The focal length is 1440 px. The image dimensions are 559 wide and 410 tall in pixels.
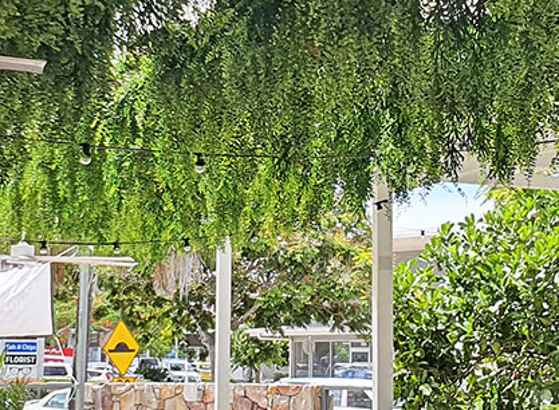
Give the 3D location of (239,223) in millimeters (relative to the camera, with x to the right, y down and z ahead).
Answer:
(-185, 83, 6708)

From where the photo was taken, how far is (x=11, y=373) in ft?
65.5

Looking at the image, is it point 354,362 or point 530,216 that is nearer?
point 530,216

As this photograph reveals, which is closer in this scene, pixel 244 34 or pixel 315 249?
pixel 244 34

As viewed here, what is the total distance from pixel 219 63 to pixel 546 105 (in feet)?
3.35

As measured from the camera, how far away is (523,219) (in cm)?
1240

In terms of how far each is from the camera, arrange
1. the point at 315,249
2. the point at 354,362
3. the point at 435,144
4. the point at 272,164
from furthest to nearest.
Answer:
the point at 354,362
the point at 315,249
the point at 272,164
the point at 435,144

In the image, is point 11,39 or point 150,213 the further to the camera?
point 150,213

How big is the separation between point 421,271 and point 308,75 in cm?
775

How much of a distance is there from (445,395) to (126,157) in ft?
18.6

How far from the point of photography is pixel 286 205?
20.5 ft

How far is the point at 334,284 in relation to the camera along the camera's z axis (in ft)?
60.4

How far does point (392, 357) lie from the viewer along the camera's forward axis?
8827 millimetres

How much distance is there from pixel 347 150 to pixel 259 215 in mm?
1462

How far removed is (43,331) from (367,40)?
1075cm

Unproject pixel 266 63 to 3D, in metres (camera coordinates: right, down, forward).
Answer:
(-0.04, -0.42, 4.28)

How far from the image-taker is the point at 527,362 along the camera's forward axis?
37.4ft

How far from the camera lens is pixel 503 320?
451 inches

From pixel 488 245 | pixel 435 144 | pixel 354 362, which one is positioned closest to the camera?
pixel 435 144

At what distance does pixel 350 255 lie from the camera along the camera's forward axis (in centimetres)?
1874

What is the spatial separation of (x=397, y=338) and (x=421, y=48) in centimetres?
766

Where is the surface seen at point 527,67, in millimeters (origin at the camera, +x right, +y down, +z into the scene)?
(696, -385, 3993)

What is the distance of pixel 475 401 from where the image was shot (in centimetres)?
1123
